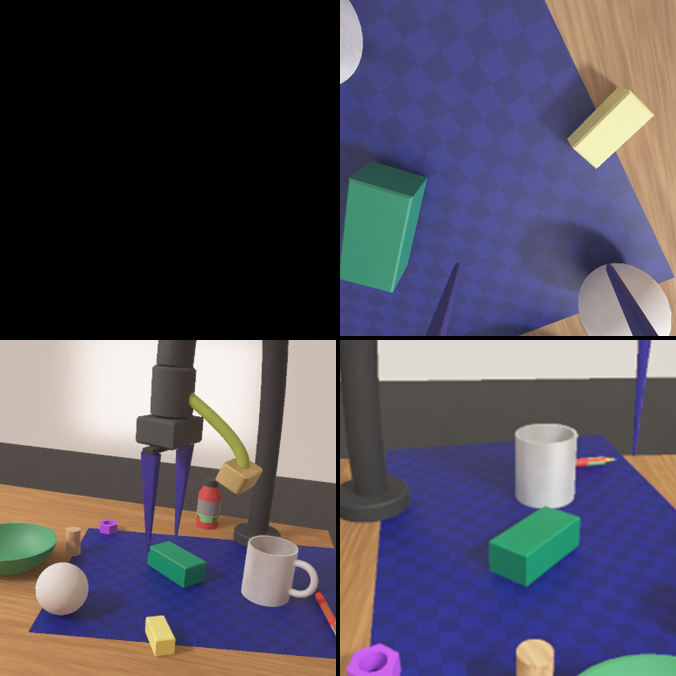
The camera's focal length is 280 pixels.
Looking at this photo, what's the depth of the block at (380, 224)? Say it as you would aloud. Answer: nineteen centimetres
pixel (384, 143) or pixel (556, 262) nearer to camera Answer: pixel (384, 143)
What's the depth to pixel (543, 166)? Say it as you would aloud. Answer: twenty-one centimetres
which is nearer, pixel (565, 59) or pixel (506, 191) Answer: pixel (565, 59)
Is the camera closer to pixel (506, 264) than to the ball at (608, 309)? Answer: nope
